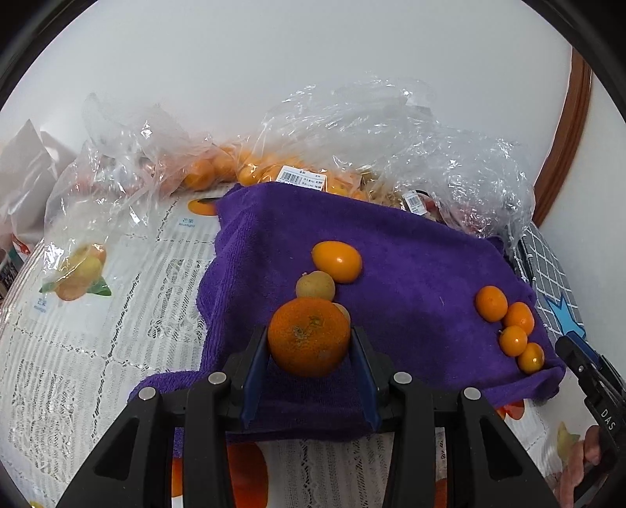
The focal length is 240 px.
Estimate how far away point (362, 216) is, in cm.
24.8
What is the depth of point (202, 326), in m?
0.145
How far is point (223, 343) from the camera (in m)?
0.107
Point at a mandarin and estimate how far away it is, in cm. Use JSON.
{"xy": [309, 336], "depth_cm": 10.5}
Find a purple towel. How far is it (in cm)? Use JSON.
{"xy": [411, 250], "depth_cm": 26.0}
